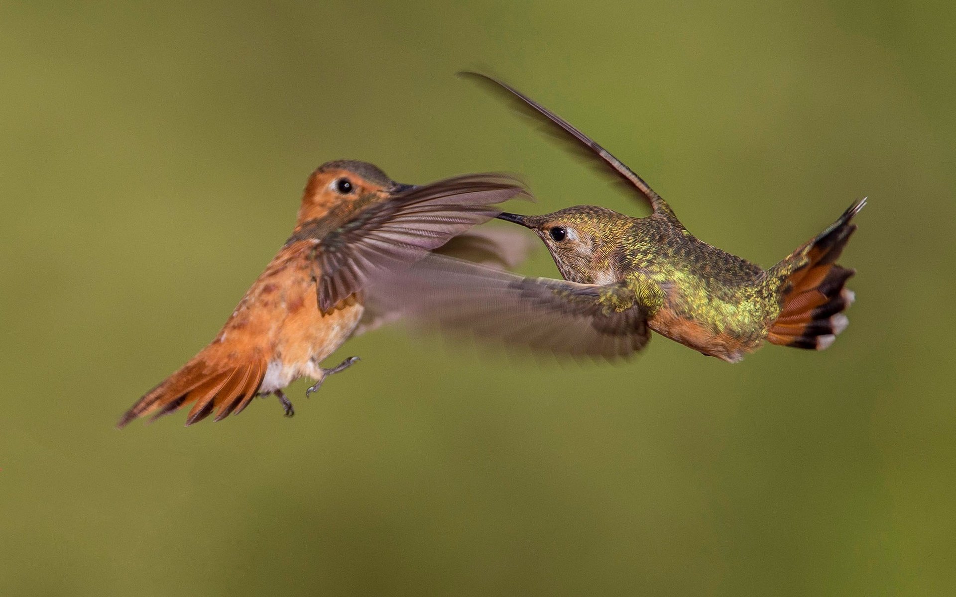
Prompt: Depth to the orange hummingbird at 324,284, please.
A) 243 millimetres
B) 463 millimetres
Response: A

Prompt: How far away from the viewer does the green hummingbird at 634,283 sit?
A) 323 millimetres
B) 229 millimetres
C) 643 millimetres
D) 456 millimetres
Response: B

Prompt: Give me the depth of point 647,260.
A) 402 millimetres
B) 233 millimetres
Response: B

